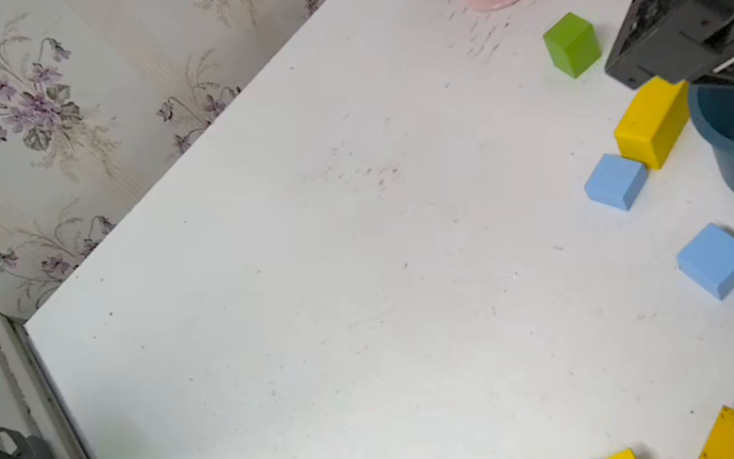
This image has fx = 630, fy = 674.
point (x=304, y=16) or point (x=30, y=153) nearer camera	point (x=30, y=153)
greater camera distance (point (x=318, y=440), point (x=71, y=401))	point (x=71, y=401)
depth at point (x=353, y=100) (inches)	25
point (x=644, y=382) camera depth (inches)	13
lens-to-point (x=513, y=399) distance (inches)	14
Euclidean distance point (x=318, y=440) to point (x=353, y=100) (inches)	13
